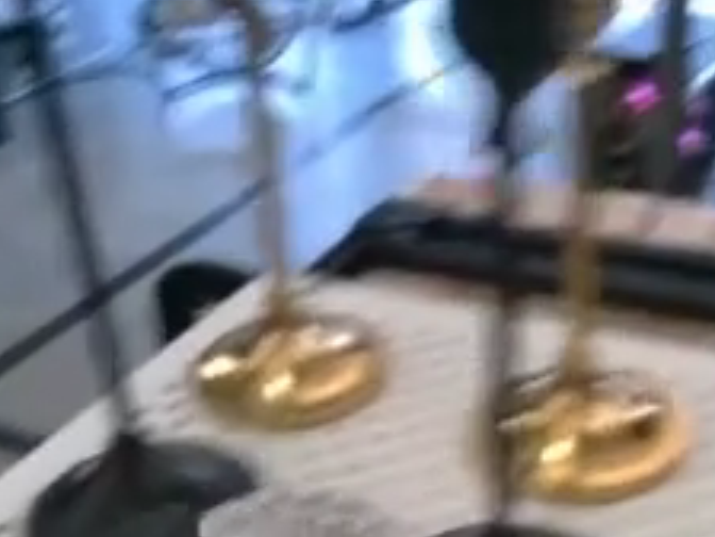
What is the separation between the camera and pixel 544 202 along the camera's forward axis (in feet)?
2.894

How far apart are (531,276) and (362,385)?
42.1 centimetres

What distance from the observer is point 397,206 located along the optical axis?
87.7 centimetres

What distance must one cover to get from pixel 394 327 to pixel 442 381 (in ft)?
0.148

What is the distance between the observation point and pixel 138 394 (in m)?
0.376

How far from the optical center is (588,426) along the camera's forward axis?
1.005ft

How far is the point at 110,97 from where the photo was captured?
440.9cm

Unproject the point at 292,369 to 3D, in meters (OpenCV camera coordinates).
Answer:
(-0.021, 0.035, 0.354)

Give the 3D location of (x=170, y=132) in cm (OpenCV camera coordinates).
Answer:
(-66.6, -48.3, 396.0)

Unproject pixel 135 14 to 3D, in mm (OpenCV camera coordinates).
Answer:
(-944, -1089, 4788)

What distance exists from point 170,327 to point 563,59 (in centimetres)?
55.6

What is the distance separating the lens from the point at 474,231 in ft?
2.711

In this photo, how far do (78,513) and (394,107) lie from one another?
3775 mm

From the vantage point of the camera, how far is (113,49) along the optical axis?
15.097ft

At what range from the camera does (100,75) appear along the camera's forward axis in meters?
4.651

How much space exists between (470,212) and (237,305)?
449 mm

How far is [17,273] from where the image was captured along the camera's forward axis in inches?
117.92
